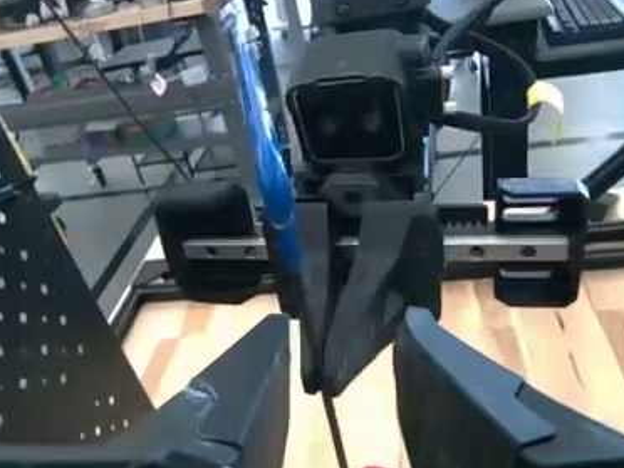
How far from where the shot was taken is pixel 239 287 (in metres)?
0.270

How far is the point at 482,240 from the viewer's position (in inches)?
9.02

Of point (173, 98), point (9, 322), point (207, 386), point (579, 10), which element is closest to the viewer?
point (207, 386)

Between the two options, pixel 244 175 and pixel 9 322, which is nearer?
pixel 9 322

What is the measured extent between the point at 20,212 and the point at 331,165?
187 mm

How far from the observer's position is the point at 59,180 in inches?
133.72

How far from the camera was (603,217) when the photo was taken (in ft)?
2.422

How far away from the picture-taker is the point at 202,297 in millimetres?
270

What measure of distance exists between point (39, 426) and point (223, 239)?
16.0cm

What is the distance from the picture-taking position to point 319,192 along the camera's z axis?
0.786 feet

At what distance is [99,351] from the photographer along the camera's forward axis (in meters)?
0.370

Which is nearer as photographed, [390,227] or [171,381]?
[390,227]

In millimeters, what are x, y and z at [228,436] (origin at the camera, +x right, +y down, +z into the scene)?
(-9, 22, 59)

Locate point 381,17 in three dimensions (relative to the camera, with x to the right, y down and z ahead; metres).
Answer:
(0.033, -0.103, 0.261)

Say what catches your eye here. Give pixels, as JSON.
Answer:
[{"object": "blue-handled screwdriver", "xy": [262, 121]}]

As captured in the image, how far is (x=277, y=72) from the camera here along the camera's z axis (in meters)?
2.712

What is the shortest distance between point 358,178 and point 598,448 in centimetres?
18.9

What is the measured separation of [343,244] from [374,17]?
11.3 cm
